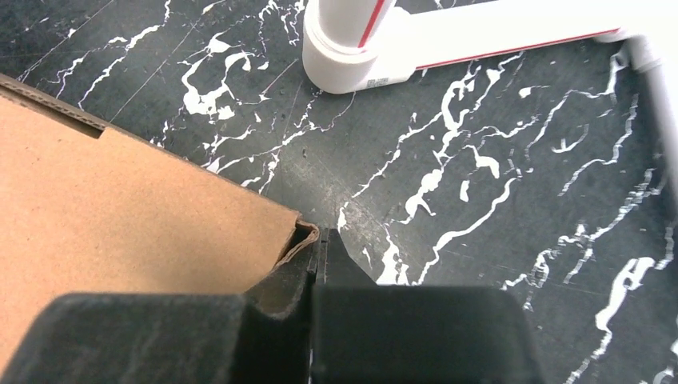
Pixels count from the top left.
shallower of the spot at <530, 264> and the spot at <347, 84> - The spot at <347, 84>.
shallower of the spot at <193, 102> and the spot at <41, 222> - The spot at <41, 222>.
shallower of the spot at <532, 235> and the spot at <391, 68> - The spot at <391, 68>.
the spot at <345, 155> distance to camera - 17.7 centimetres.
